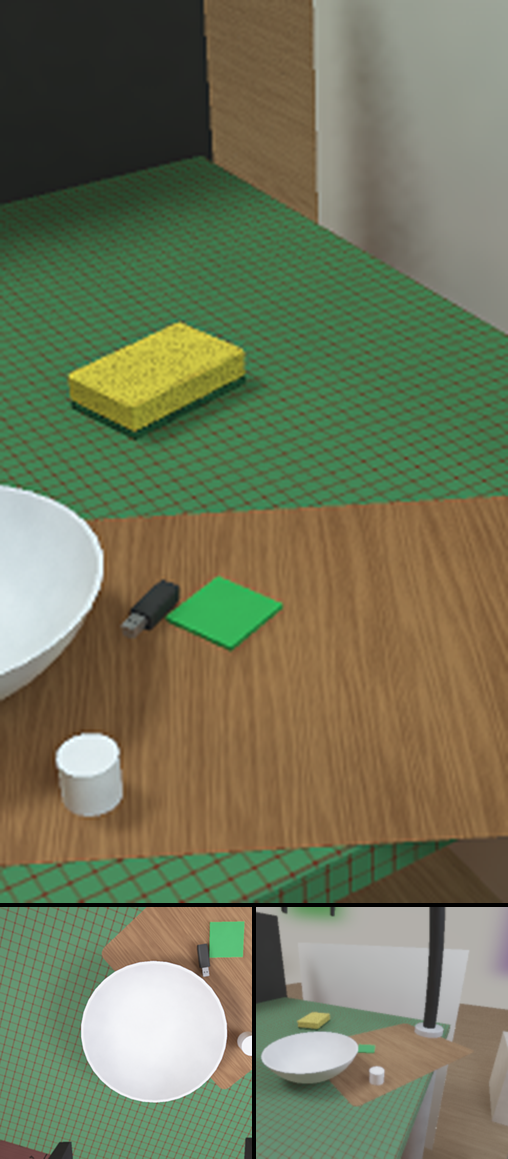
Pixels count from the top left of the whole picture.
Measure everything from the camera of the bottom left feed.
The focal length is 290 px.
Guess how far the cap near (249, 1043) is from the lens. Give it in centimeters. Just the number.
38.2
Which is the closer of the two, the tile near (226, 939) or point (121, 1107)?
tile near (226, 939)
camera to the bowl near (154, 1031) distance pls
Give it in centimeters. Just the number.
41.5
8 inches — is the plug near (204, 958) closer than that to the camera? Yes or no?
no
